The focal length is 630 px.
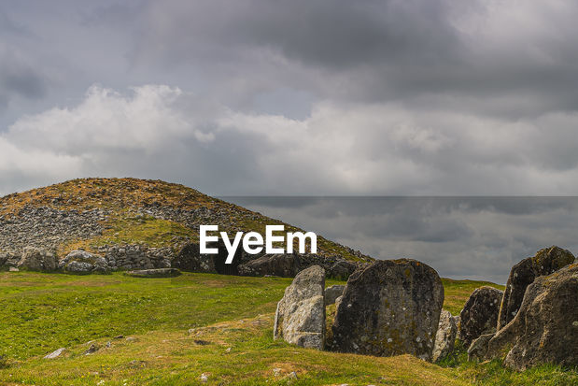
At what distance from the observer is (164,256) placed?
7510cm

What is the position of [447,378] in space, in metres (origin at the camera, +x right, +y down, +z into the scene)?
(5.97, 6.97, 22.74)

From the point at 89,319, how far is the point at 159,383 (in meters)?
24.7

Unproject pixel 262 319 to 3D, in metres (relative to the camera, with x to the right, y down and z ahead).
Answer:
(-1.42, 7.30, 35.93)

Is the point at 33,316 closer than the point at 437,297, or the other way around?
the point at 437,297

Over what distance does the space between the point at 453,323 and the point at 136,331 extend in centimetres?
2049

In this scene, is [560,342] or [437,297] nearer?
[560,342]

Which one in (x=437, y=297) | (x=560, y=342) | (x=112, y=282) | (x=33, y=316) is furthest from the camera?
(x=112, y=282)

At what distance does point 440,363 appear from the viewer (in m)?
27.1

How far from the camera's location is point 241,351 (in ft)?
85.4

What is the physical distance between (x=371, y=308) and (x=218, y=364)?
319 inches

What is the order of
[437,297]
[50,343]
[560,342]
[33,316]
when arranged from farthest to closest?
[33,316] → [50,343] → [437,297] → [560,342]

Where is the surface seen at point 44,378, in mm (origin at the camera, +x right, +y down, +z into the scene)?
(-8175, 6339, 21744)

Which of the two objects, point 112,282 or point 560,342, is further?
point 112,282

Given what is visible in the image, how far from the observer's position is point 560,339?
2129 cm

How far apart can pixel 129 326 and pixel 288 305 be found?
1471cm

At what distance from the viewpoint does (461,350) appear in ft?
90.4

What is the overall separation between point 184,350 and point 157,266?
158 ft

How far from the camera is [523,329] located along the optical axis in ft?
75.1

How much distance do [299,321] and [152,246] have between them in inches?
2040

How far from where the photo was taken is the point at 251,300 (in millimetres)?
49919

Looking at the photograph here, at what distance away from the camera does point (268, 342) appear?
95.9ft

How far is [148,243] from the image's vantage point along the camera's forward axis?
261ft
